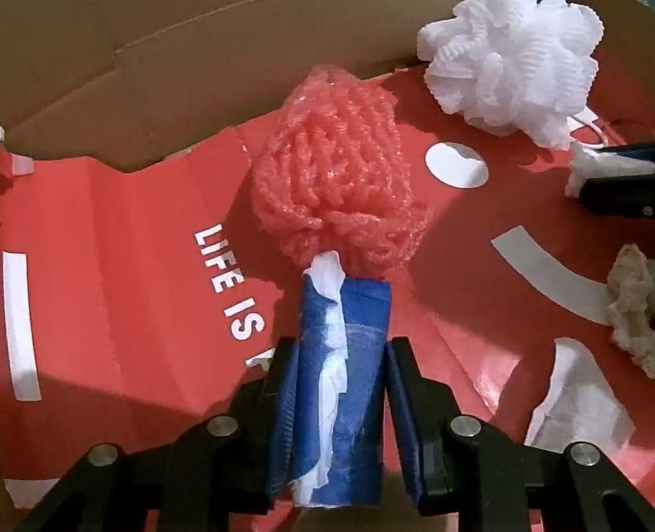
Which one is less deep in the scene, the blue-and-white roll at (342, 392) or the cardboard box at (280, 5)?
It's the blue-and-white roll.
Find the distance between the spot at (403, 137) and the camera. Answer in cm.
18.7 cm.
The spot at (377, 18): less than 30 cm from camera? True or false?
true
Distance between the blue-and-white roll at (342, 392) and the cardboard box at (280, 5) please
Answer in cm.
The distance is about 16.0 cm.
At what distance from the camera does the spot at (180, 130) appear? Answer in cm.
Depth: 18.3 cm.
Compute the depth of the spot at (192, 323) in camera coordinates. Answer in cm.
Estimated at 14.7 cm.
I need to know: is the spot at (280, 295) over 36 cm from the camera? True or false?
false
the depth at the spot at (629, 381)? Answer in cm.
Somewhere near 12.3 cm.
